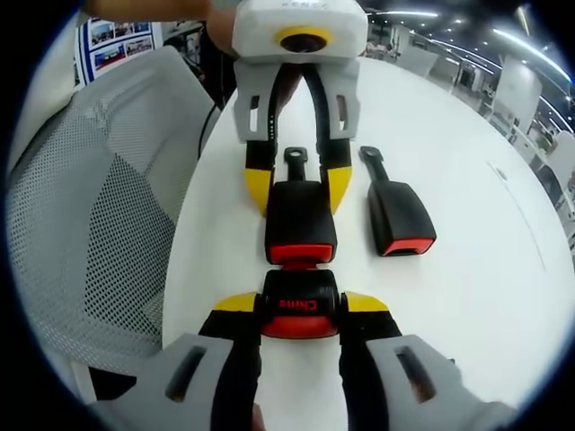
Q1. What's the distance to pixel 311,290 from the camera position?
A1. Its depth is about 11.4 cm.

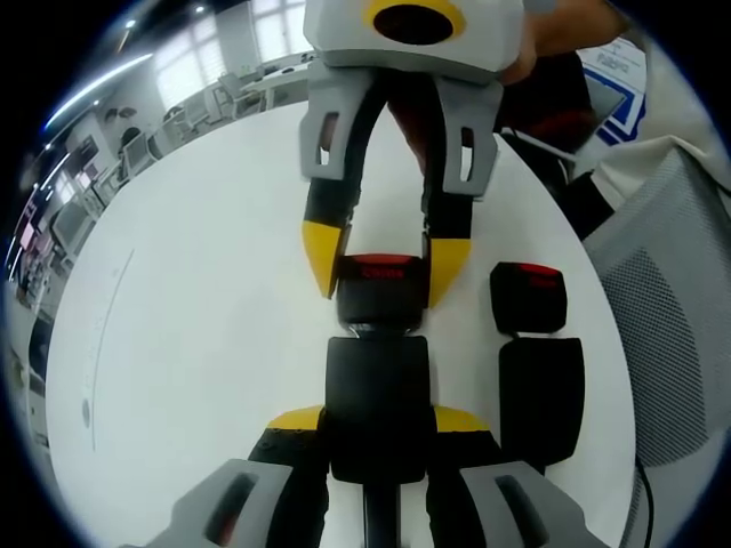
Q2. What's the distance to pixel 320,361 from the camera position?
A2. Its depth is about 14.3 cm.

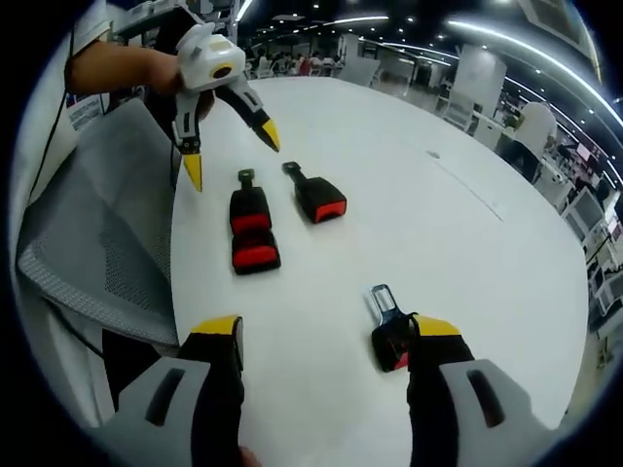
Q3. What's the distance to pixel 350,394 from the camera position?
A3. Its depth is about 14.5 cm.

